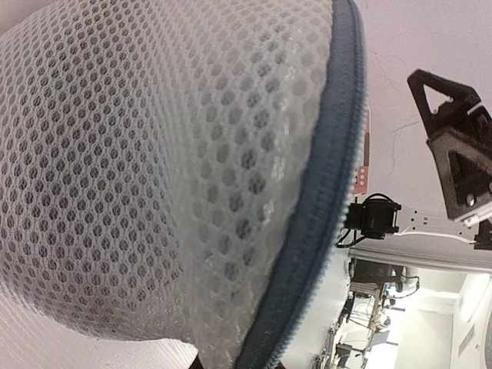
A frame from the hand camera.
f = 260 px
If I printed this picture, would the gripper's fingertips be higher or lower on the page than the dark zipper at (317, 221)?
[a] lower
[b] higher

a

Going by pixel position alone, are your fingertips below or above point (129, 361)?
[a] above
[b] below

a

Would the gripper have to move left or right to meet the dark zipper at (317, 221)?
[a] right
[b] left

a

